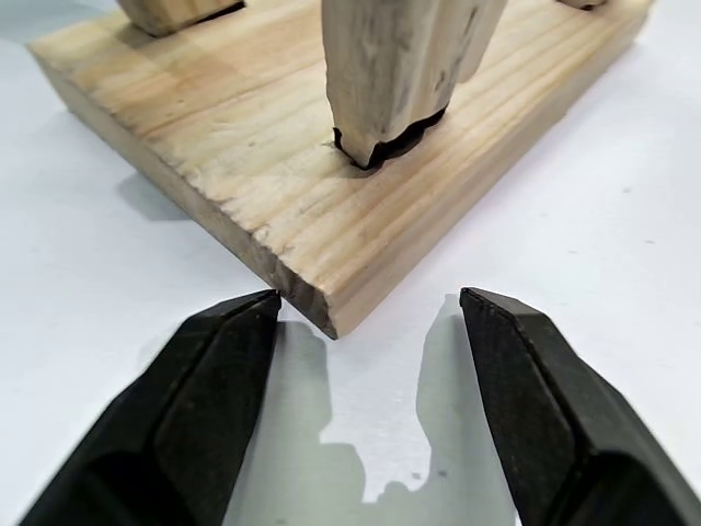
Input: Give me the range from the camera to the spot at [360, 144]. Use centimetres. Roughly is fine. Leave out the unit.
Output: 10
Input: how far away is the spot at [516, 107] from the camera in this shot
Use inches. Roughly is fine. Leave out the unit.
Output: 5
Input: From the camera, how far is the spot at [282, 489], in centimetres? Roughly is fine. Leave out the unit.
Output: 8
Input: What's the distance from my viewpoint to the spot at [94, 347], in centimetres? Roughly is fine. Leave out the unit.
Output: 10
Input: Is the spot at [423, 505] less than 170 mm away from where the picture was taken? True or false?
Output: True
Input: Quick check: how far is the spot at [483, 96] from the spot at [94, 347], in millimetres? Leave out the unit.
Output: 156
